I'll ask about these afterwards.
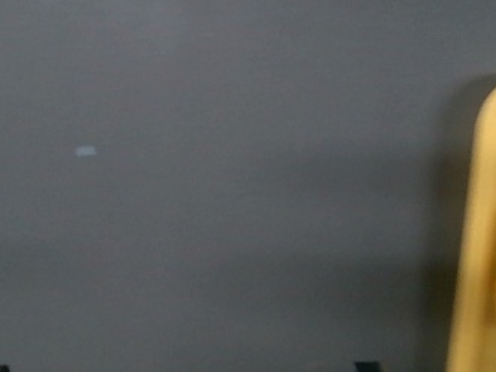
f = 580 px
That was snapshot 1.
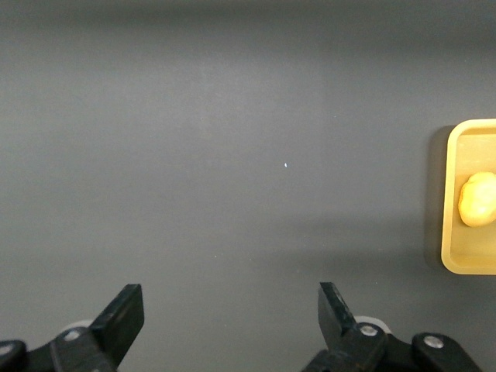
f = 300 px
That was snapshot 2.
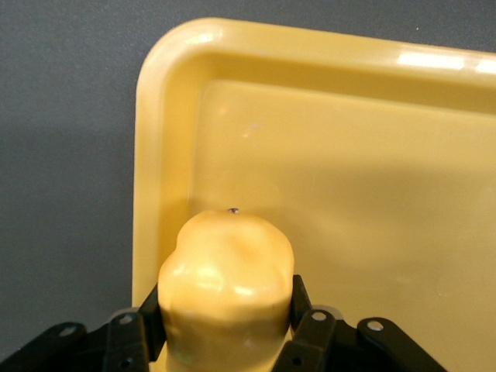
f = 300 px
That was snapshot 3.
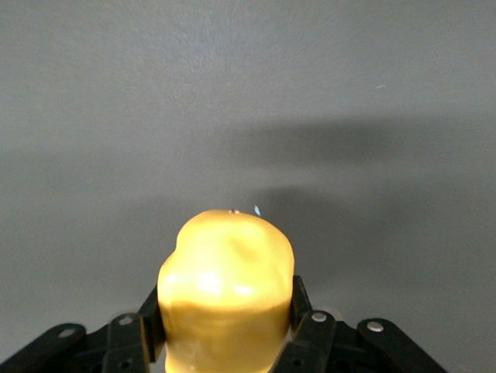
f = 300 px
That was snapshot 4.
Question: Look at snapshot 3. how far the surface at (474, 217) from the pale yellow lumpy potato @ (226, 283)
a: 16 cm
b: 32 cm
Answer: a

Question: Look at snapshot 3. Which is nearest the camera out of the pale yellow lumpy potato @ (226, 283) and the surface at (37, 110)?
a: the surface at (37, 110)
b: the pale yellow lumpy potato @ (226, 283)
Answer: b

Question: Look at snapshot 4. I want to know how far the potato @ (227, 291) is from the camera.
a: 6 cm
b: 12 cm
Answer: b

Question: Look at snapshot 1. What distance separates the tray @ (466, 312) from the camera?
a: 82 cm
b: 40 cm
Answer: b

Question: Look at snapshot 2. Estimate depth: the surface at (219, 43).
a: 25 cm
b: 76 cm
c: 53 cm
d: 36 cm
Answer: c

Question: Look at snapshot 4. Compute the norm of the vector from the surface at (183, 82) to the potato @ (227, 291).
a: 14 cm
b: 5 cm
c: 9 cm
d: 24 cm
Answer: a

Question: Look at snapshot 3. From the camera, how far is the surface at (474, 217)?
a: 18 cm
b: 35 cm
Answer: a

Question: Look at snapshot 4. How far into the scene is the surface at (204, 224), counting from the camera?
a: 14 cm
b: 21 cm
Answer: a

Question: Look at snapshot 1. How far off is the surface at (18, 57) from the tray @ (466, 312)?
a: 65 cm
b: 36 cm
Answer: b

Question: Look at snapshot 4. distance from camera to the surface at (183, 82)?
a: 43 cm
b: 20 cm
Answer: b

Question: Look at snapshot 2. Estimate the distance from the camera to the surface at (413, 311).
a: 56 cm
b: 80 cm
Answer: a

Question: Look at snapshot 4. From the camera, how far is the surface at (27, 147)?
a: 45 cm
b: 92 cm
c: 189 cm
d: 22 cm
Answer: d

